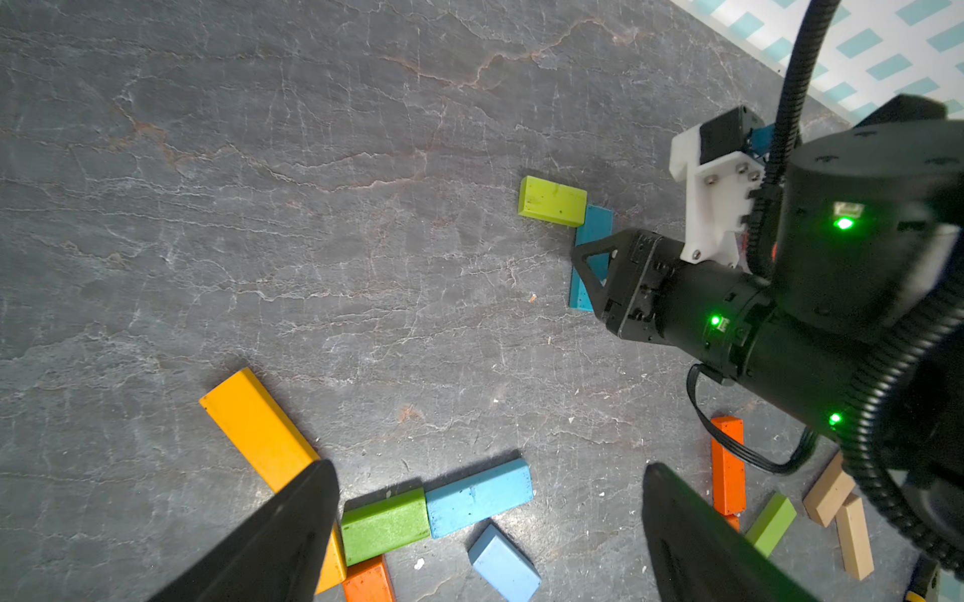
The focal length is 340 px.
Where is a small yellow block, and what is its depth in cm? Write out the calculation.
Pixel: (550, 201)
Endpoints: (548, 221), (557, 183)
Apparent span = sqrt((557 - 548)^2 + (221 - 183)^2) = 39 px
Actual span: about 3.2 cm
Distance from the camera = focal length * actual span / apparent span = 340 * 3.2 / 39 = 27.9 cm
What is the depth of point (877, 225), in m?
0.111
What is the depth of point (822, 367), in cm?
13.9
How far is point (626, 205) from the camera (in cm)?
33.5
